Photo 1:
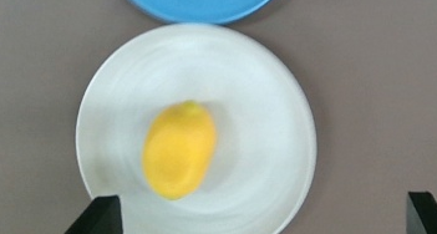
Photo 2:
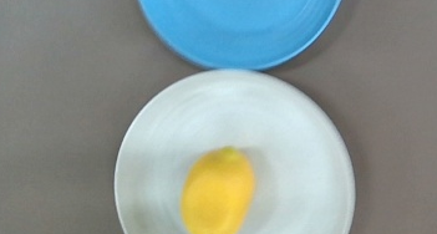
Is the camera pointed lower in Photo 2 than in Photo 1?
No
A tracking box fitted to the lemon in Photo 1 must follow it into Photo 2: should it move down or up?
Down
